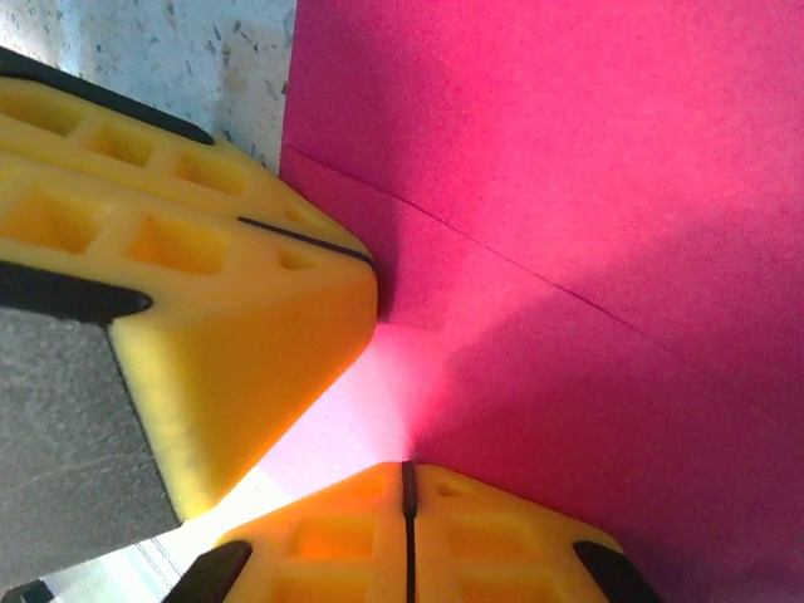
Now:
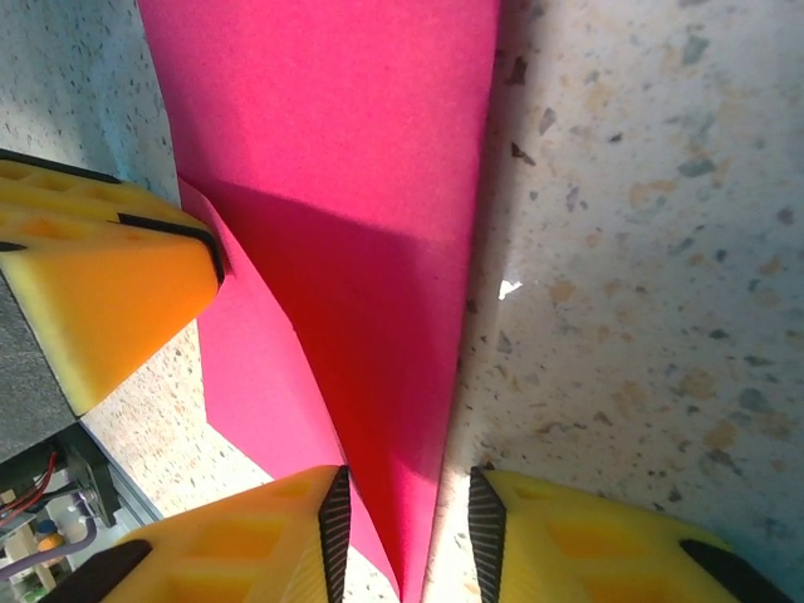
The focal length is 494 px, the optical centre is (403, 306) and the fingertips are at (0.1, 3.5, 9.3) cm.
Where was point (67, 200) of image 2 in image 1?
[156, 184]
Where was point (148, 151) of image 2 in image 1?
[244, 94]
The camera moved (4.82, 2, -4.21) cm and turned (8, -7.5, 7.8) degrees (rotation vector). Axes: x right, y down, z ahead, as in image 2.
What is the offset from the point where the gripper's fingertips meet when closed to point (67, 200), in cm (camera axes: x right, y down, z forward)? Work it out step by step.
In image 1: (156, 184)
Lens distortion: small
With the camera's turn undone = (156, 184) rotated by (-8, 7.5, -7.8) degrees = (228, 287)
Parallax in x = 228 - 67 = 161 px
Pixels from centre = 228 - 403 = -175 px
Depth = (focal length * move right - pixels from centre * move ahead) / parallax = (494 * 4.82 - (-175) * (-4.21)) / 161 = (2381.08 - 736.75) / 161 = 1644.33 / 161 = 10.2 cm
Right of the camera: about -7.1 cm
Down from the camera: about -2.2 cm
From the fingertips = (right, down, depth) - fingertips = (-7.1, -2.2, 10.2) - (0.1, 3.5, 9.3) = (-7.2, -5.7, 0.9) cm
Between the fingers? no
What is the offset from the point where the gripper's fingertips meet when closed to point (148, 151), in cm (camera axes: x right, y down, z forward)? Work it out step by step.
In image 1: (244, 94)
Lens distortion: small
With the camera's turn undone = (244, 94) rotated by (-8, 7.5, -7.8) degrees = (298, 194)
Parallax in x = 298 - 148 = 150 px
Pixels from centre = 298 - 403 = -105 px
Depth = (focal length * move right - pixels from centre * move ahead) / parallax = (494 * 4.82 - (-105) * (-4.21)) / 150 = (2381.08 - 442.05) / 150 = 1939.03 / 150 = 12.9 cm
Right of the camera = (x - centre x) * depth / focal length = (148 - 403) * 12.9 / 494 = -6.7 cm
Down from the camera = (y - centre y) * depth / focal length = (151 - 306) * 12.9 / 494 = -4.0 cm
From the fingertips = (right, down, depth) - fingertips = (-6.7, -4.0, 12.9) - (0.1, 3.5, 9.3) = (-6.8, -7.5, 3.6) cm
Between the fingers? no
